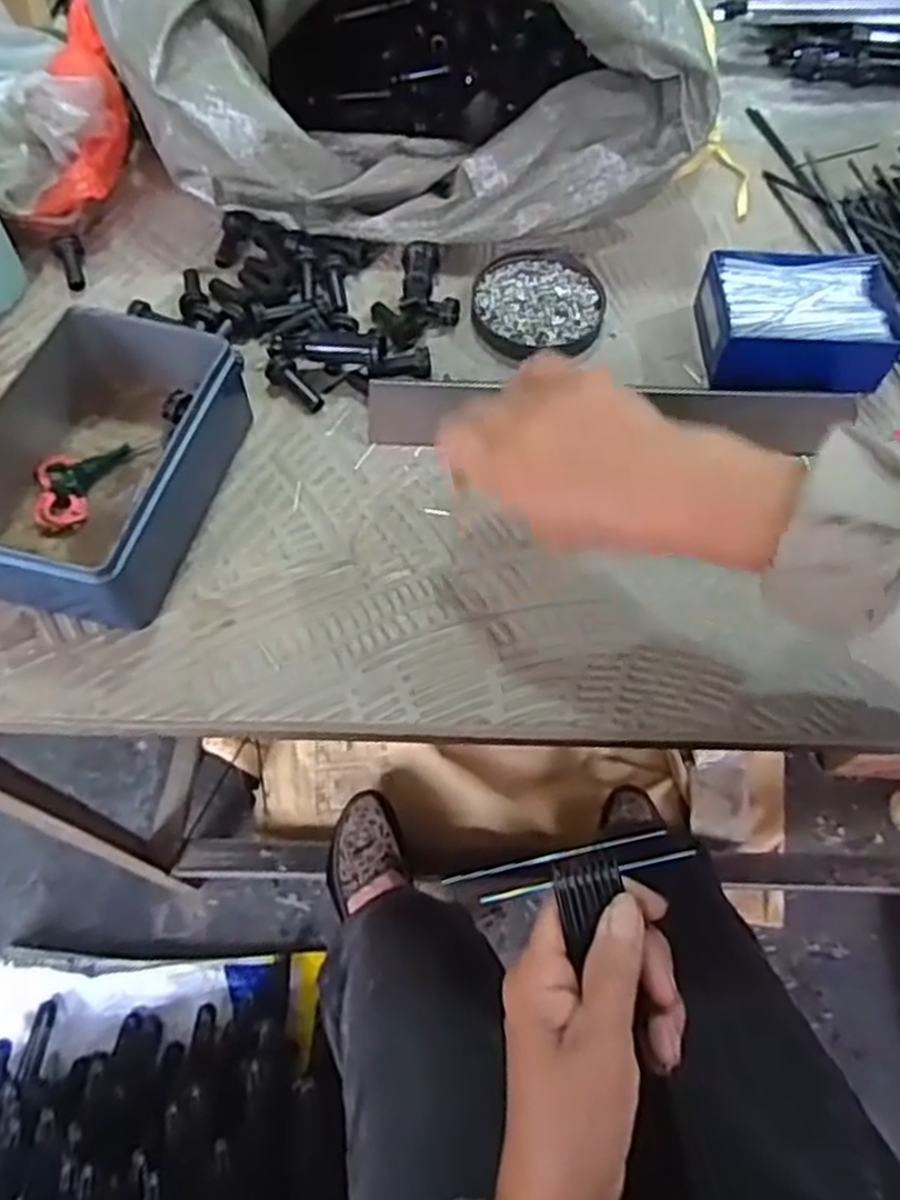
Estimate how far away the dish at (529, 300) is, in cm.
54.2
